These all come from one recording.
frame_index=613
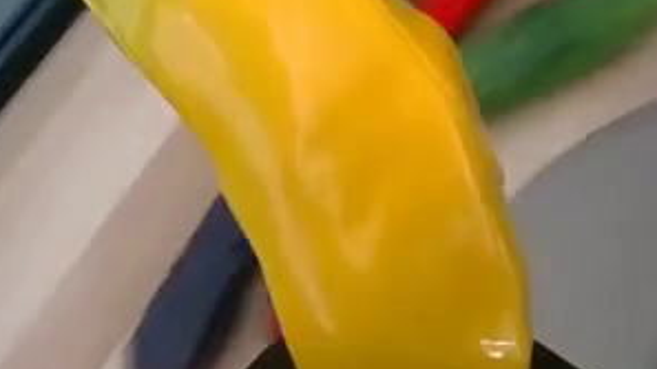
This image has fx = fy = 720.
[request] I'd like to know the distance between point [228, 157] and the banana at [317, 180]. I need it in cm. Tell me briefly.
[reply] Around 1.3 cm, point to point.
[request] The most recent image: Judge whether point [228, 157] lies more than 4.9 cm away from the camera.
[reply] yes
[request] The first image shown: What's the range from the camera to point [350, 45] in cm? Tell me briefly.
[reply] It's roughly 8.6 cm from the lens.
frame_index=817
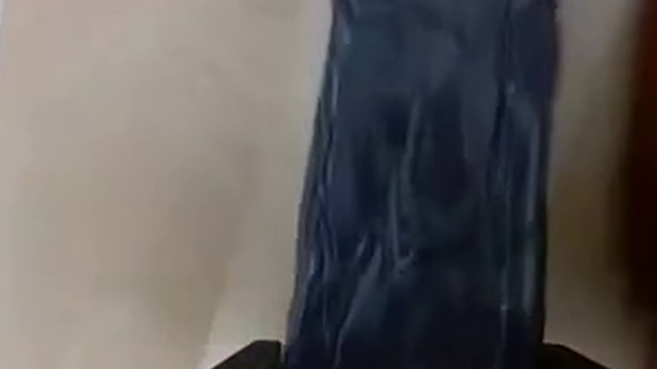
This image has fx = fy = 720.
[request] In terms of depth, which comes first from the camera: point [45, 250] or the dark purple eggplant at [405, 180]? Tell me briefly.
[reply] It's the dark purple eggplant at [405, 180].
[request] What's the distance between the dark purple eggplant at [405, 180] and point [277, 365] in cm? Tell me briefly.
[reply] 3.1 cm
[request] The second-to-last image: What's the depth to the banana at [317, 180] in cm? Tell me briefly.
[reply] About 8.4 cm from the camera.
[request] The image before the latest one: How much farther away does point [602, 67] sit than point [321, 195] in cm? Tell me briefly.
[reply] by 31.6 cm
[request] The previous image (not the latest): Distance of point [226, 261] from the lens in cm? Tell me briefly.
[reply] Close to 32.9 cm.
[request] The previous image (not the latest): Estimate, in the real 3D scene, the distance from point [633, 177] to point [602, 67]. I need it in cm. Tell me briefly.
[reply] Just about 7.2 cm.
